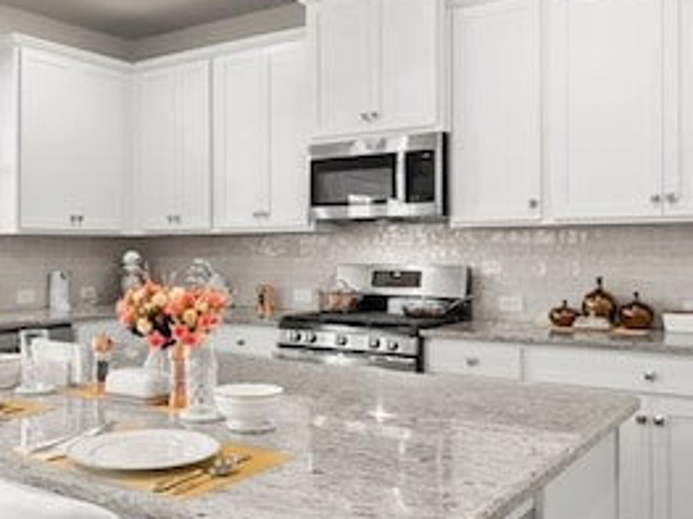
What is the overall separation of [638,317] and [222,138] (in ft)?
7.89

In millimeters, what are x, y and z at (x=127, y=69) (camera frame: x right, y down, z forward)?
(-1393, -1202, 4988)

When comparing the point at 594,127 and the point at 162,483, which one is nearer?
the point at 162,483

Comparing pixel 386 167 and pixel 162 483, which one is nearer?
pixel 162 483

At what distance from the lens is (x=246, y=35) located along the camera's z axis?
5075 mm

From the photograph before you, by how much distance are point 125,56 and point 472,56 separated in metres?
2.70

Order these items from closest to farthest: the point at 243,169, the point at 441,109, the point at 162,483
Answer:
the point at 162,483 < the point at 441,109 < the point at 243,169

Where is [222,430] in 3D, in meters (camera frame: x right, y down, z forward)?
(-0.27, 0.36, 1.69)

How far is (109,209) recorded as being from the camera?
4.90 m

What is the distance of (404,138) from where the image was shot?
4.02 m

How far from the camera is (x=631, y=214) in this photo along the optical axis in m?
3.61

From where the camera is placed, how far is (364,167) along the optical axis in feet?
13.6

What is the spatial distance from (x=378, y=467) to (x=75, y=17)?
4.31 m

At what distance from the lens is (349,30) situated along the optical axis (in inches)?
163

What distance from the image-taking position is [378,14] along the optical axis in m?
4.05

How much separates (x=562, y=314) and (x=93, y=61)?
118 inches

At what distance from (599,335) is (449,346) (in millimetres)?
606

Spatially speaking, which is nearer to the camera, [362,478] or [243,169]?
[362,478]

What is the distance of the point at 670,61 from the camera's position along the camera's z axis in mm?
3505

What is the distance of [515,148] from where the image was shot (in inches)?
151

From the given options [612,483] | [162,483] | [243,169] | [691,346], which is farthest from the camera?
[243,169]

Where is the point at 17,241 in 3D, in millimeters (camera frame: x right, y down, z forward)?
(-1984, -111, 4656)

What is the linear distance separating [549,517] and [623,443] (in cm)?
200
